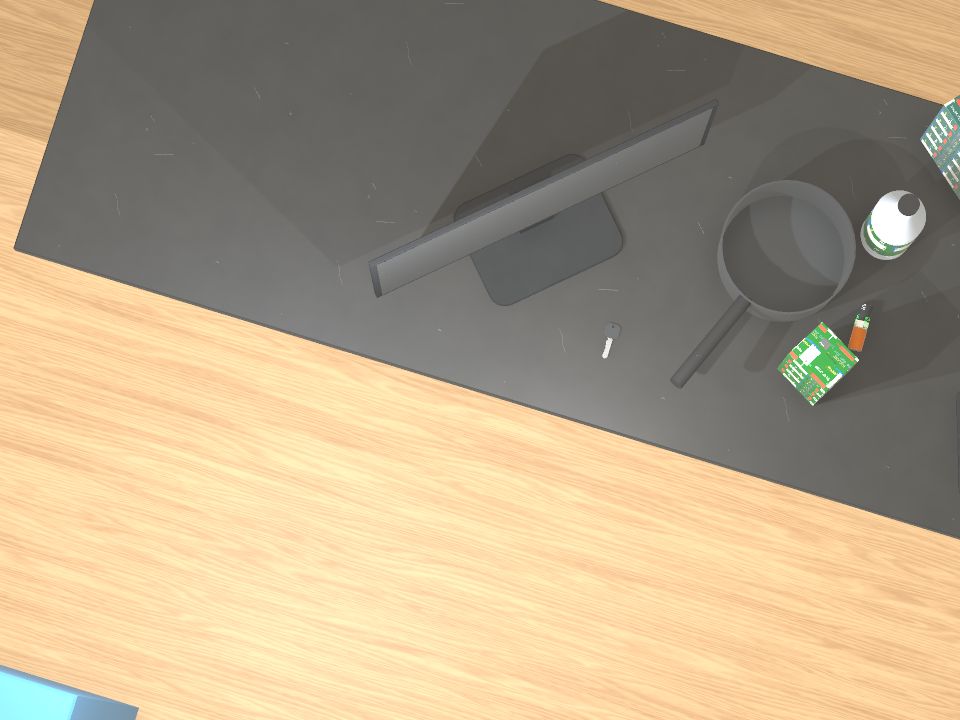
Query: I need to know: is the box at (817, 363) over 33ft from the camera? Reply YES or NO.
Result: NO.
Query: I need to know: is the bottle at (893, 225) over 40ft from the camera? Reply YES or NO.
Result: NO.
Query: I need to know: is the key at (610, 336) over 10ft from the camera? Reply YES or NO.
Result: YES.
